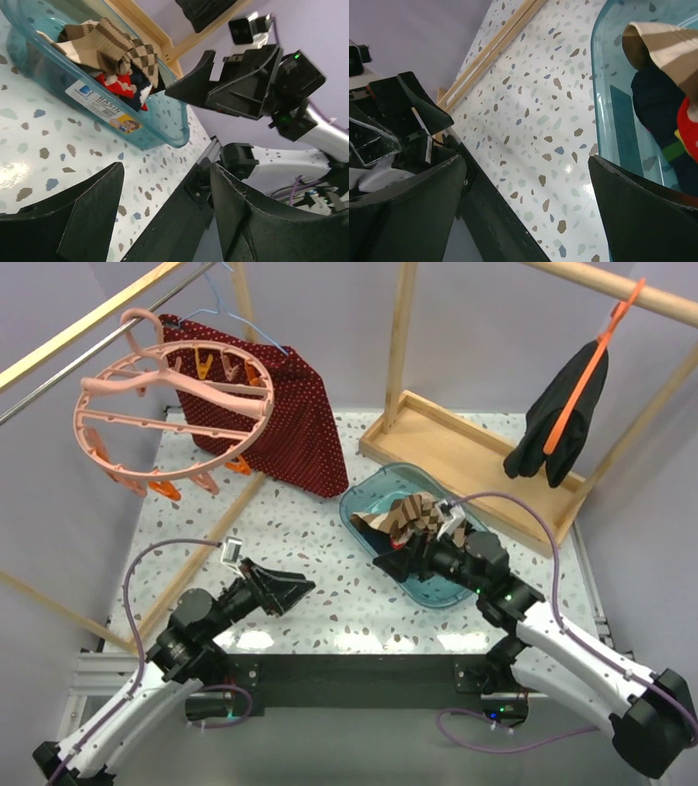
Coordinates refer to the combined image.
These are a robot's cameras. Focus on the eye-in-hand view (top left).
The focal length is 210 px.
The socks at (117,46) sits 29.4 cm from the gripper's fingertips.
